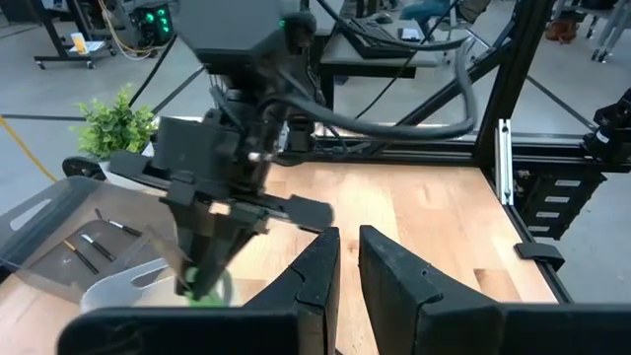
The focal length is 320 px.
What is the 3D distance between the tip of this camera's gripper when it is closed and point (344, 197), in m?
0.450

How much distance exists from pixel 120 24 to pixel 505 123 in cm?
482.4

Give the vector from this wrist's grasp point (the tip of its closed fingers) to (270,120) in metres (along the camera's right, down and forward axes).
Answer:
(-0.046, -0.064, 0.131)

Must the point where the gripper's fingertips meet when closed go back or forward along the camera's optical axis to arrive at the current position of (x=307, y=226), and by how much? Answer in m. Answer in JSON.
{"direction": "forward", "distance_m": 0.116}

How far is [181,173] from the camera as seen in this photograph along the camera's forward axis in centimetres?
20.9

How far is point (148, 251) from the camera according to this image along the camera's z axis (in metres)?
0.449

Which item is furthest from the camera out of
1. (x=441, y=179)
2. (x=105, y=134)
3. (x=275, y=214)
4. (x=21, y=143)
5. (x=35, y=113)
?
(x=35, y=113)

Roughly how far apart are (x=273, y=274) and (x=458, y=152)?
448 millimetres

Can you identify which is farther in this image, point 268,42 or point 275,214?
point 275,214

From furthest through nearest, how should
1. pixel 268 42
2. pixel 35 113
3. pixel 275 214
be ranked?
pixel 35 113 → pixel 275 214 → pixel 268 42

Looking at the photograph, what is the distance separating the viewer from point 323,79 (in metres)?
1.009

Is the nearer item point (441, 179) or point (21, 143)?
point (441, 179)

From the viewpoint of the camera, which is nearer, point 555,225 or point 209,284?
point 209,284

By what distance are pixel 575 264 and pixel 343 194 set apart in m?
1.466

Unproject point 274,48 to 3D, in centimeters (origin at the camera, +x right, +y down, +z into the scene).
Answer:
(-2.7, -8.3, 19.9)

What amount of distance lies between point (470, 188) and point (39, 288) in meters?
0.669

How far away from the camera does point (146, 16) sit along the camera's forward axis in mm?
4109

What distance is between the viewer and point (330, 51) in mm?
1020

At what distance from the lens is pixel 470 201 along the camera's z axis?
54.8 centimetres

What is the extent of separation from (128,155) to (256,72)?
132mm

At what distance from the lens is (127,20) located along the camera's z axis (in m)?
3.939

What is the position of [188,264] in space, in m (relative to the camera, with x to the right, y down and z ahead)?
(-0.098, 0.063, 0.240)

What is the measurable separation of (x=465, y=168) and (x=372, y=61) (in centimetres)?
48.6

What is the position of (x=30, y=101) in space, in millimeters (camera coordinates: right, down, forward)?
(-2649, -734, 2905)

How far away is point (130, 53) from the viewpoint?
396.2cm

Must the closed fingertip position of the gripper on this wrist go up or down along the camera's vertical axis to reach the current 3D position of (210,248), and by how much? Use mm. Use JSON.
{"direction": "down", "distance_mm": 32}

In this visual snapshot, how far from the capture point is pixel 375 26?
3.841 ft
